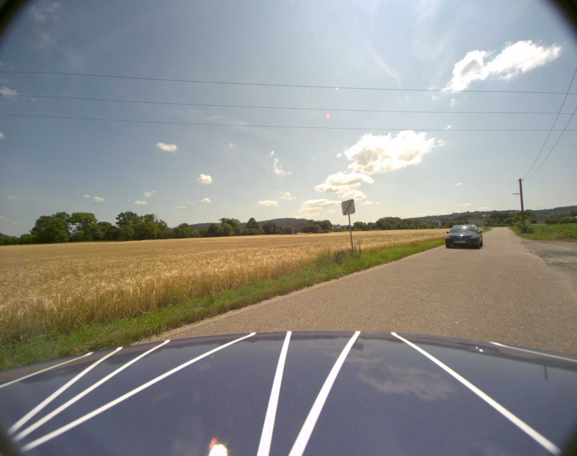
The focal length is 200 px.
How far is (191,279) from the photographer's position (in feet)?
17.2

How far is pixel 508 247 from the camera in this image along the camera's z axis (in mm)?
14279

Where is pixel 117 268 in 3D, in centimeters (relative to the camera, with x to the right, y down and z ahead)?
(-604, 133, 711)

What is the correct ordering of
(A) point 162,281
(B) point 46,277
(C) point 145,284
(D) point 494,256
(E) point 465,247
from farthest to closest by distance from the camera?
(E) point 465,247 → (D) point 494,256 → (B) point 46,277 → (A) point 162,281 → (C) point 145,284

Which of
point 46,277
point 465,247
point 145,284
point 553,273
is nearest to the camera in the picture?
point 145,284

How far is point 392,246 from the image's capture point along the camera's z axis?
13813 mm

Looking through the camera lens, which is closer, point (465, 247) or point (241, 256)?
point (241, 256)

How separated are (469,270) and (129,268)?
12.2 metres

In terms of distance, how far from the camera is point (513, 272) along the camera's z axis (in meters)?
7.22

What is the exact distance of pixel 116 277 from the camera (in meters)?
5.70

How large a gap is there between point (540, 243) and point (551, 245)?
2.16 meters

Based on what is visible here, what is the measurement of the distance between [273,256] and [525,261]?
11.4 metres

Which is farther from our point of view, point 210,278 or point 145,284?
point 210,278

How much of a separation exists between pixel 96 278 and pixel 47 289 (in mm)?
1072

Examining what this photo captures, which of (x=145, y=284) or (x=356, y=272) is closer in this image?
(x=145, y=284)

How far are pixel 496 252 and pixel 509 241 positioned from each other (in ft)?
35.4

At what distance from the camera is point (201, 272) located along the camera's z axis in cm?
653

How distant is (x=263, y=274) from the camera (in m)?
6.84

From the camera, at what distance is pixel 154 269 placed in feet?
21.9

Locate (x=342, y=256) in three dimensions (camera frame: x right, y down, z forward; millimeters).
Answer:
(2266, 1121, 8624)

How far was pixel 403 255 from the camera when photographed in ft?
34.5

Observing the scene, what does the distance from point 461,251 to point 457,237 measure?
203 centimetres

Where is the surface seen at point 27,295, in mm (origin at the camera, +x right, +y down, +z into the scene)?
(-5877, 1455, 4550)
